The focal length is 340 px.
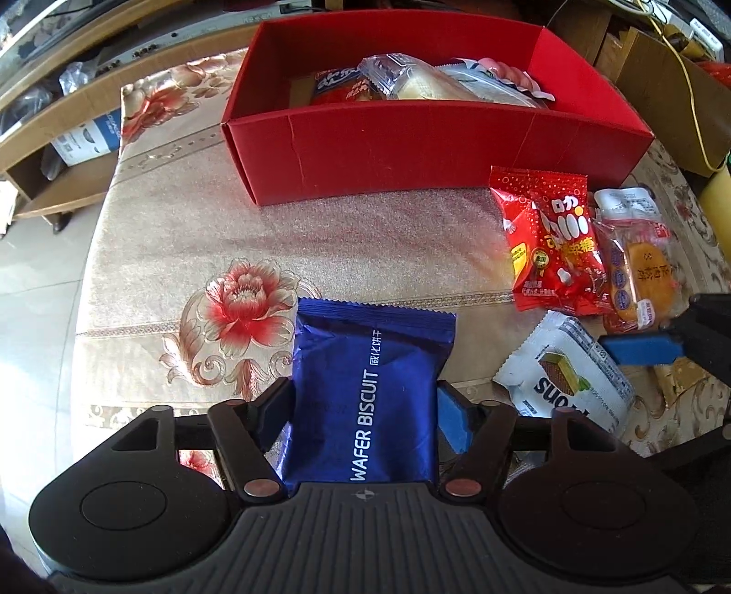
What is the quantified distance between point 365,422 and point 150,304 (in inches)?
5.78

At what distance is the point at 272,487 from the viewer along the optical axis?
0.060 metres

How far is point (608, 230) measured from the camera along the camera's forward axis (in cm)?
16.4

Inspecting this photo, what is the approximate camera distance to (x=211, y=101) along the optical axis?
0.267 m

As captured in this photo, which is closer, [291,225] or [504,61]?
[291,225]

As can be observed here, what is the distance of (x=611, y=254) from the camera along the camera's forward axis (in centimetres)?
16.6

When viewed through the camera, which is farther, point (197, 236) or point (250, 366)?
point (197, 236)

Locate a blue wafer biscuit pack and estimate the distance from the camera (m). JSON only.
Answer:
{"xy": [366, 379], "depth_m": 0.142}

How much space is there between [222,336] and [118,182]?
0.632 ft

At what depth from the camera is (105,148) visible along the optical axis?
17.46 inches

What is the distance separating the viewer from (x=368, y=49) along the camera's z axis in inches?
10.00

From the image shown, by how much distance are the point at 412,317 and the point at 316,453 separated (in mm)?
73

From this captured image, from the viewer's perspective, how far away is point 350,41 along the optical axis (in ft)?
0.804

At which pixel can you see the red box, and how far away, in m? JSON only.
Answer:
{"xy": [411, 146], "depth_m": 0.173}

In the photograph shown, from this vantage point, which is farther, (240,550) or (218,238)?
(218,238)

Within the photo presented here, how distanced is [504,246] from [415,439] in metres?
0.128

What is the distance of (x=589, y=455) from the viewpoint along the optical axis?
0.062 metres

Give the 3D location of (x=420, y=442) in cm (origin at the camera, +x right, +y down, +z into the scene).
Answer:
(2.3, 5.4, 13.1)

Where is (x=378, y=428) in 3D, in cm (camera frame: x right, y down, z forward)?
(0.5, 4.9, 13.4)
